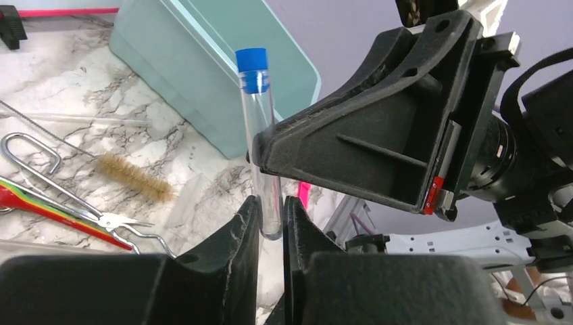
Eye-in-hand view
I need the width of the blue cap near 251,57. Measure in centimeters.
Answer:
Approx. 1.1 cm.
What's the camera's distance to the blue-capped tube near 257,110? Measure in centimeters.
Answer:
Approx. 11.7 cm.
